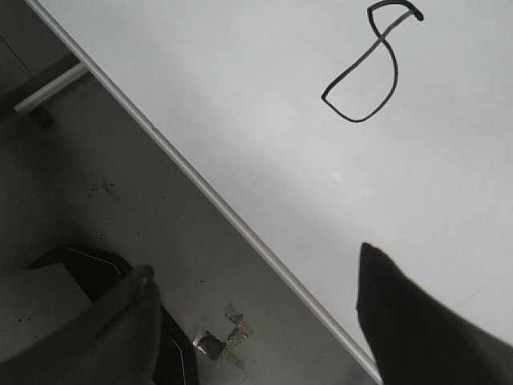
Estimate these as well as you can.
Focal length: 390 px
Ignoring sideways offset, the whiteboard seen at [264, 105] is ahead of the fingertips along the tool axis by 27.7 centimetres.
